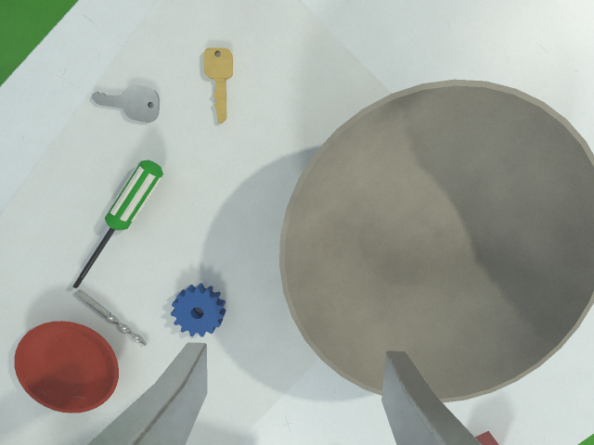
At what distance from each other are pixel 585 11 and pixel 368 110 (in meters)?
0.178

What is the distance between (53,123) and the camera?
0.210 meters

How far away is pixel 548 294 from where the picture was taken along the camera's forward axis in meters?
0.198

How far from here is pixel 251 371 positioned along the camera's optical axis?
24.6 cm

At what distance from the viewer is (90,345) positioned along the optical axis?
235 millimetres

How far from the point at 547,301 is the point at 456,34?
0.598 ft

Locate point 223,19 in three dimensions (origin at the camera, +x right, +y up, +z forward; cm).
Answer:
(-4.7, 13.1, 20.0)

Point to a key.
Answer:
[220,74]

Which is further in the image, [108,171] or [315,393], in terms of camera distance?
[315,393]

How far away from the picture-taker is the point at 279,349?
24.3cm

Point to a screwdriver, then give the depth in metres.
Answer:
(127,205), 0.204 metres

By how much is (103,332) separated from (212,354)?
0.275ft

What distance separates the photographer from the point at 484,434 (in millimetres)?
259

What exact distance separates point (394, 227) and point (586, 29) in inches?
7.06

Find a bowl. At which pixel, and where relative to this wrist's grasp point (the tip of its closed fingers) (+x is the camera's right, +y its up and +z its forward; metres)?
(443, 238), offset (0.106, 0.051, 0.095)

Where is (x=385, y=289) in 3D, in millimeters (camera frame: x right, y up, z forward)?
(65, -50, 230)

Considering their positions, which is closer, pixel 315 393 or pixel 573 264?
pixel 573 264

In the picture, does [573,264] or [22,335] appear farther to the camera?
[22,335]

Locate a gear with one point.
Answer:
(197, 318)

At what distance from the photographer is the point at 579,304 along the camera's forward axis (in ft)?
0.602

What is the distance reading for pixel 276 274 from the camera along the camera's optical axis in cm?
23.2
